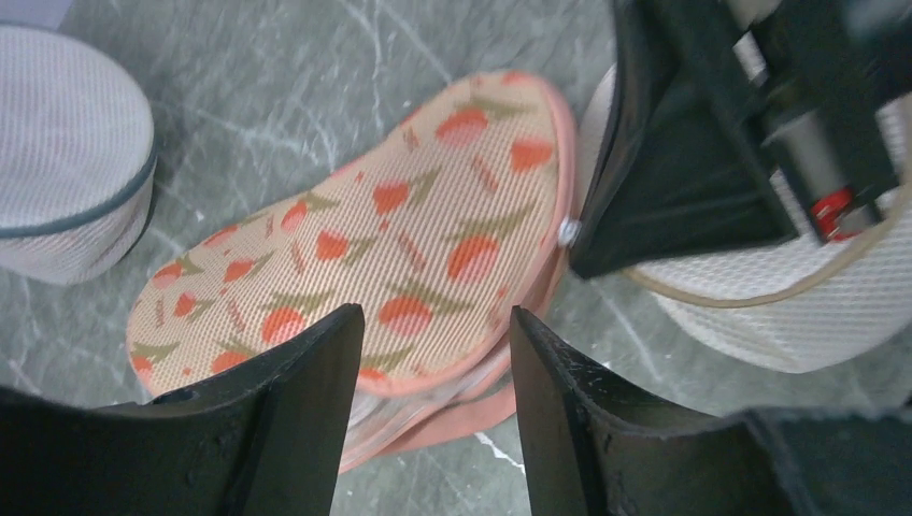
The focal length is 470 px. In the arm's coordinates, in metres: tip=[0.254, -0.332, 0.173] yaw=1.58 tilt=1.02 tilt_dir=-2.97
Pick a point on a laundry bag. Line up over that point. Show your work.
Laundry bag: at (77, 142)
Spot straight below the gripper: (478, 314)
Error right in the picture ≈ -0.296 m
Error up in the picture ≈ 0.118 m
Picture right, in the arm's axes = (cos(yaw), sin(yaw)) = (cos(1.58), sin(1.58)) = (-0.009, 1.000)
Picture up, in the arm's axes = (-sin(yaw), cos(yaw)) = (-1.000, -0.009)
Move = error right × picture right + error up × picture up = -0.296 × (-0.009, 1.000) + 0.118 × (-1.000, -0.009) = (-0.115, -0.297) m
Target = tip + move = (0.254, -0.332) + (-0.115, -0.297) = (0.139, -0.629) m
Length of the move = √((-0.115)² + (-0.297)²) = 0.318 m
Lined up before the move (within 0.02 m)? 0.318 ≥ 0.02, so no
